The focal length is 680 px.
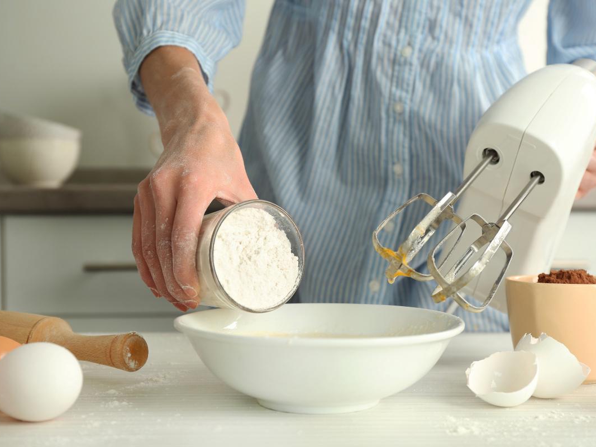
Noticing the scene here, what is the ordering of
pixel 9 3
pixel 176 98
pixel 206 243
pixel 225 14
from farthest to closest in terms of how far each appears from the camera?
pixel 9 3 > pixel 225 14 > pixel 176 98 > pixel 206 243

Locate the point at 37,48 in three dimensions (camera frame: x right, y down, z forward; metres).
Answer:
(-0.69, -0.46, 1.80)

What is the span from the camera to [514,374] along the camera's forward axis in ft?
1.75

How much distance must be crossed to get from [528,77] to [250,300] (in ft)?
1.16

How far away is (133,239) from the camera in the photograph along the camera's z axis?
1.95 feet

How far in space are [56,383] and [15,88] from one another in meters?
1.55

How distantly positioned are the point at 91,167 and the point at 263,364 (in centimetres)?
147

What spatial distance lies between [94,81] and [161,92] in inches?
45.4

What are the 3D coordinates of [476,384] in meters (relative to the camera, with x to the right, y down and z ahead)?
(0.14, 0.12, 0.53)

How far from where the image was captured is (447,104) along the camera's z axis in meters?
0.93

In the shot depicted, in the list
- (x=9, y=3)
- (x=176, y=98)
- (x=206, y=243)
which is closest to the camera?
(x=206, y=243)

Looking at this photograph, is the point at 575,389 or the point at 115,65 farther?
the point at 115,65

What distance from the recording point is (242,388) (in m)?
0.50

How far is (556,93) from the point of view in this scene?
0.63m

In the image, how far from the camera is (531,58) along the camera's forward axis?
1842 millimetres

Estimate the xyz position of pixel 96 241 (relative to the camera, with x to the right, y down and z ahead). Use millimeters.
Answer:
(-414, 37, 1401)

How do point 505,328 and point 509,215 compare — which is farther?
point 505,328

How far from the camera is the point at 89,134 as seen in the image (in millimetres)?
1827

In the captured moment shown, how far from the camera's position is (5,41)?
5.89ft

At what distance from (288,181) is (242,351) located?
0.53 metres

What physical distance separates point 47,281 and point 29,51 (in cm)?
74

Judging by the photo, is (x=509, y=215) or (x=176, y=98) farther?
(x=176, y=98)

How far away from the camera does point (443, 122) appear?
3.07ft
